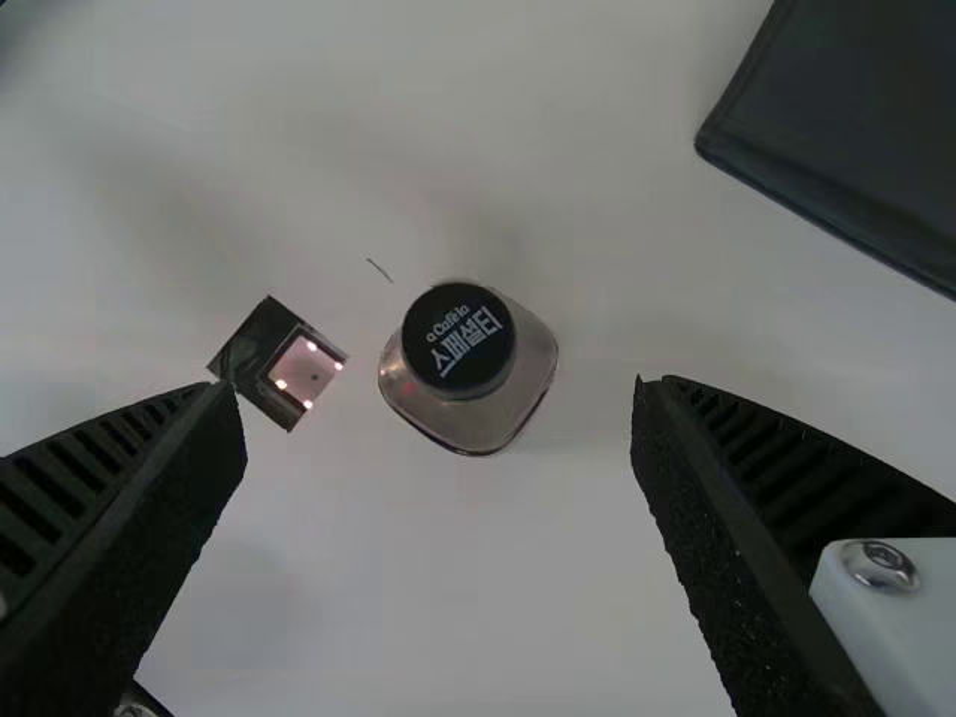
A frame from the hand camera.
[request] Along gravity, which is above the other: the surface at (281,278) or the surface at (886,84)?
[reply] surface at (886,84)
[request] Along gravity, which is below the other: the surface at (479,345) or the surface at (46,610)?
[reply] surface at (479,345)
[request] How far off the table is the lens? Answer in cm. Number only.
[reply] 35.1
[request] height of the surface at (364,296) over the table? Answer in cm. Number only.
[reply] 0.0
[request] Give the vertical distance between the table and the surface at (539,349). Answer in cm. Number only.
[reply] 11.9
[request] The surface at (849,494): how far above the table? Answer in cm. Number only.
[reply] 27.0
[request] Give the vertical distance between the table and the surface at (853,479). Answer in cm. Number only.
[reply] 26.7
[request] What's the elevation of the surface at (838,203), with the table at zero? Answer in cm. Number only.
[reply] 2.2
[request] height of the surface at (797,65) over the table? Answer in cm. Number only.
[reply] 9.3
